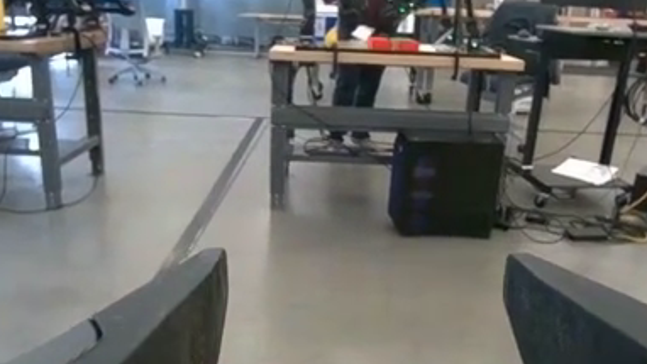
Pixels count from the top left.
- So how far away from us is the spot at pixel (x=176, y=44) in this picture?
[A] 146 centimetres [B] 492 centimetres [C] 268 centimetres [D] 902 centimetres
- [B]
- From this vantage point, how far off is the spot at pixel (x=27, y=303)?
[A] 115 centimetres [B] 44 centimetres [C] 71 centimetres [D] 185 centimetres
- [D]
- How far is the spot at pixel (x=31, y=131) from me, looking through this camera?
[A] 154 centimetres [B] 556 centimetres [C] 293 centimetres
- [C]
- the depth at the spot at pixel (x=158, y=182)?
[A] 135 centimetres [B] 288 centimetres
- [B]
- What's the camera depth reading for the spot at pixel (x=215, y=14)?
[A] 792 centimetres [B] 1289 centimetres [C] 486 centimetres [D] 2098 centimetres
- [C]
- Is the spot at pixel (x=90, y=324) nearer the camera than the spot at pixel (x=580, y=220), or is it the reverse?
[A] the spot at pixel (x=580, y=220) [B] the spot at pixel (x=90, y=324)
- [B]
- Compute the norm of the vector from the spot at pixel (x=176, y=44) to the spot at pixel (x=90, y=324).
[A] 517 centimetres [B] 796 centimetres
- [A]
